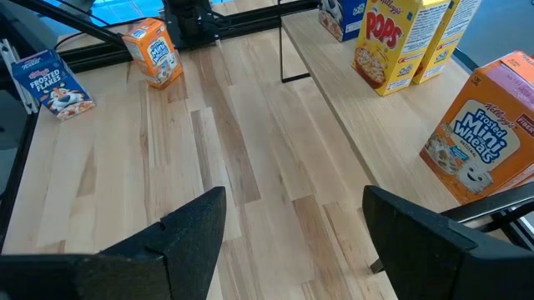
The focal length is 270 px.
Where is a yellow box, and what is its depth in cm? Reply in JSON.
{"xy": [401, 21], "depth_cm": 27.5}
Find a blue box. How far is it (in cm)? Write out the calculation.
Pixel: (43, 74)
Edges: (36, 99), (70, 70)
Span in pixels = sqrt((70 - 36)^2 + (99 - 70)^2) = 45 px
Real span: about 8.3 cm
Depth = focal length * real span / span in pixels = 270 * 8.3 / 45 = 49.8 cm
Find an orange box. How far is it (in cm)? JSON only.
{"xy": [477, 152], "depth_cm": 22.3}
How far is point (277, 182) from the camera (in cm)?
45.3
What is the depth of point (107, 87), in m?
0.613
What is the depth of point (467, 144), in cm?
23.0
